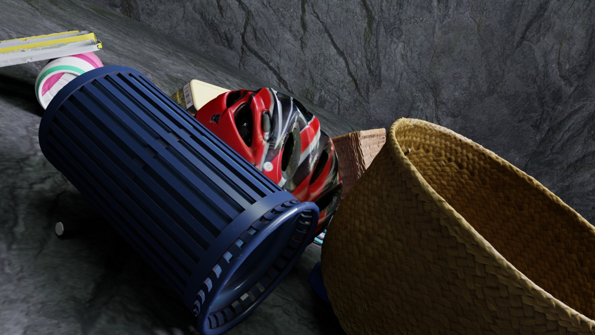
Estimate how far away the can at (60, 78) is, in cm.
67.5
